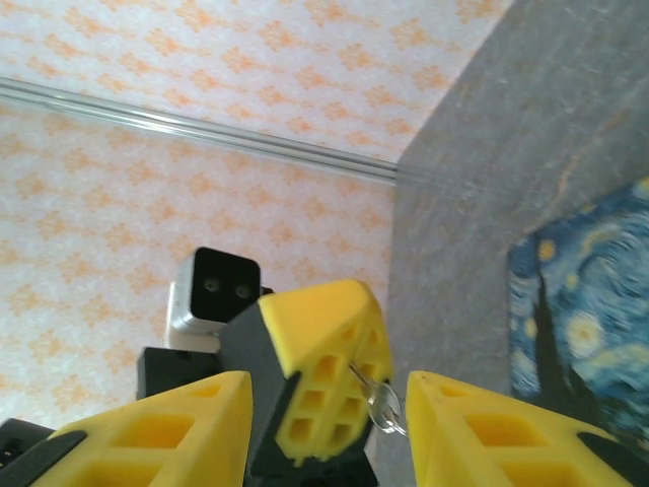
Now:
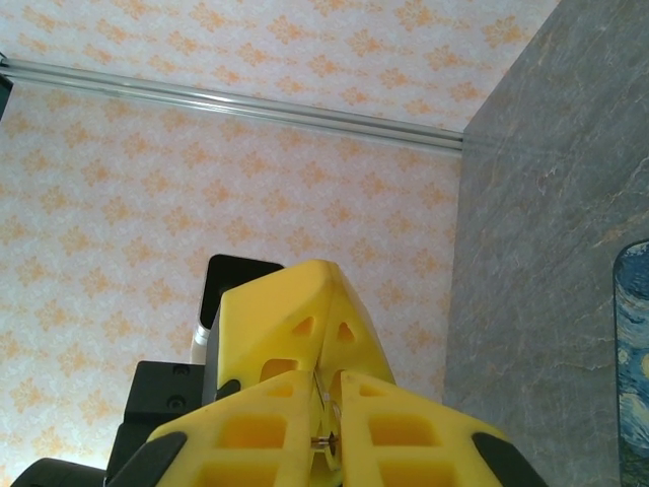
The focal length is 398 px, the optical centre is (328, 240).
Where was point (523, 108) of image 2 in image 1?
[446, 142]
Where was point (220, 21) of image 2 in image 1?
[175, 47]
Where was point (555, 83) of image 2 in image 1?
[470, 122]
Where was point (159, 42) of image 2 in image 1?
[111, 61]
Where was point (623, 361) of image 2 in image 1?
[513, 328]
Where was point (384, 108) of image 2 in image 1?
[327, 137]
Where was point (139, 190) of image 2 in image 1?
[79, 205]
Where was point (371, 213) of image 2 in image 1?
[313, 234]
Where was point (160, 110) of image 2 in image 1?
[106, 127]
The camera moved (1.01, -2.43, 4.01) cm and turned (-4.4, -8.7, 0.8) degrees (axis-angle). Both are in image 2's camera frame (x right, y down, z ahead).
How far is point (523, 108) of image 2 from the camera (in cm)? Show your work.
Same point in image 1: (446, 142)
Lens distortion: small
With the camera's turn undone = (446, 142) rotated by (4.4, 8.7, -0.8) degrees = (517, 100)
Parallax in y = 100 - 108 = -8 px, too small to triangulate
Estimated depth: about 51.6 cm
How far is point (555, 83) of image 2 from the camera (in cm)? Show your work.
Same point in image 1: (470, 122)
Lens distortion: small
With the camera's turn undone = (470, 122) rotated by (4.4, 8.7, -0.8) degrees = (546, 75)
Parallax in x = 546 - 555 = -9 px, too small to triangulate
Estimated depth: about 44.6 cm
